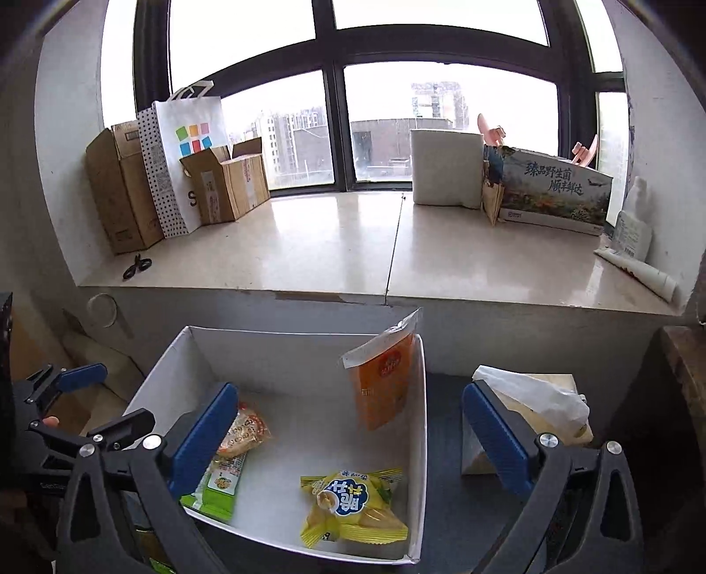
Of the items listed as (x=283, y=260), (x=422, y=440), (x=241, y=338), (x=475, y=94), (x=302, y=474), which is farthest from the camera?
(x=475, y=94)

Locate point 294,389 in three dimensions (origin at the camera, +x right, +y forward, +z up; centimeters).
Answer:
(-6.9, 33.5, -10.8)

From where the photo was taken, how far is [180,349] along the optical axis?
0.295 meters

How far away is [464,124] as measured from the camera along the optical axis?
1.986 feet

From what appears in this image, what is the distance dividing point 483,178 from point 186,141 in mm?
784

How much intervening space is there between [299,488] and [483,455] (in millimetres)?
194

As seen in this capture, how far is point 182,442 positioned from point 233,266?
0.397m

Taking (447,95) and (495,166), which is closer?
(495,166)

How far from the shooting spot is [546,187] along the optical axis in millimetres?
415

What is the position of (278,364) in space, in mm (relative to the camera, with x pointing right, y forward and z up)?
(-83, 312, -70)

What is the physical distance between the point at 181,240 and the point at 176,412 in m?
0.501

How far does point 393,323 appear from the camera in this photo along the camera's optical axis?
1.064ft

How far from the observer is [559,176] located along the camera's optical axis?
1.278 feet

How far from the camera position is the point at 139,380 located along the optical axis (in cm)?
66.8

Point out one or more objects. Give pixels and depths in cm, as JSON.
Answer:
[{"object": "orange packet", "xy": [384, 384], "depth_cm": 24.7}, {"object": "tissue pack", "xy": [534, 398], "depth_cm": 18.7}, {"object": "yellow snack bag", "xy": [353, 508], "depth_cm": 17.9}]

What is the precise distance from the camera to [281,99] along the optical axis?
2.158 ft

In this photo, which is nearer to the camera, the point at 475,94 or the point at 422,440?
the point at 422,440

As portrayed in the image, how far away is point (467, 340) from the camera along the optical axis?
31.4 cm
